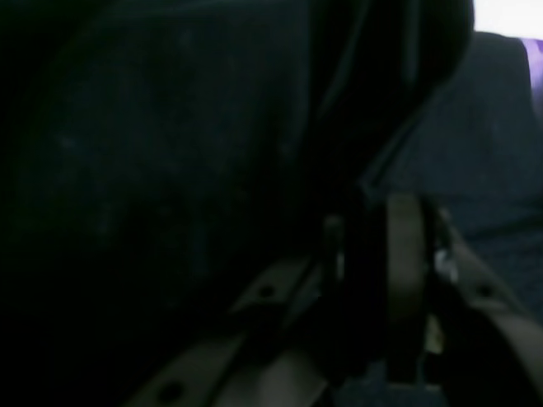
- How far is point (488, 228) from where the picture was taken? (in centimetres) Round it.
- Looks like 16 cm.
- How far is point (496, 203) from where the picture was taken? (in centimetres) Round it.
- Looks like 16 cm.
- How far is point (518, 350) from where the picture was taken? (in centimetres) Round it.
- Looks like 6 cm.
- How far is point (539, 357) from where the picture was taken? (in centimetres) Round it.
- Looks like 6 cm.
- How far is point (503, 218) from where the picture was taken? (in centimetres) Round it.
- Looks like 16 cm.
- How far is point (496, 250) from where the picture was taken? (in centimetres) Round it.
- Looks like 16 cm.
